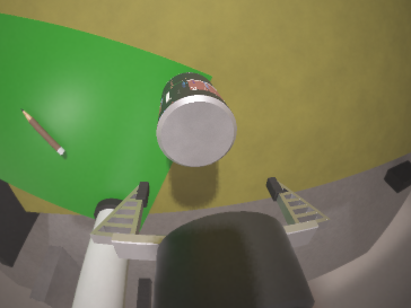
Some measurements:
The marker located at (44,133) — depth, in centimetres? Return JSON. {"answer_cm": 25.8}
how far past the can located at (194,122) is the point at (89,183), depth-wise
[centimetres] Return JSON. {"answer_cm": 15.6}
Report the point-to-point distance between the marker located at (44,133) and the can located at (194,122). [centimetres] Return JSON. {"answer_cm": 25.6}
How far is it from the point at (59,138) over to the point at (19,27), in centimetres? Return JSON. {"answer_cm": 19.0}
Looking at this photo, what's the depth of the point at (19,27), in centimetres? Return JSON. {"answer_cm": 16.9}
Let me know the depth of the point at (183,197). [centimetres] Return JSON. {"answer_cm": 37.9}
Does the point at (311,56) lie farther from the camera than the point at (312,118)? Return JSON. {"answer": false}
